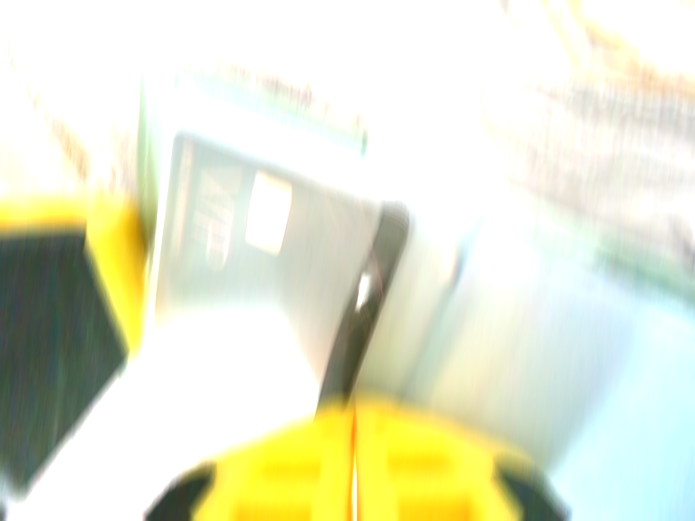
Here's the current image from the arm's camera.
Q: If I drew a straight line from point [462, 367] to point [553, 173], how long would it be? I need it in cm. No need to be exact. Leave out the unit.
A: 4
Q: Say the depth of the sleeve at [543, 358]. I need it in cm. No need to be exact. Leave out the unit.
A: 7
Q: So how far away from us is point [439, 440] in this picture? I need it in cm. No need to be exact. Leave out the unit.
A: 7
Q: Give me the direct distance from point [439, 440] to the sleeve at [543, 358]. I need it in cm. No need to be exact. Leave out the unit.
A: 2
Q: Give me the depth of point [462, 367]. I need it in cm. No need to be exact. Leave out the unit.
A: 8
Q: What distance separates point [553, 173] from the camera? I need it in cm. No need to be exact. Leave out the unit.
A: 7
